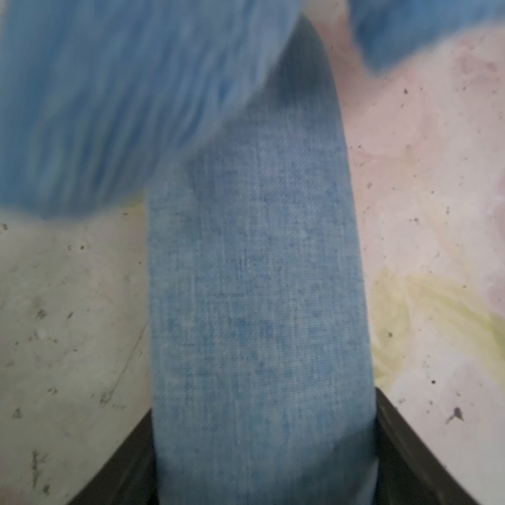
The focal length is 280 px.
TCP correction for the cloth at (263,274): 2mm left, 51mm up
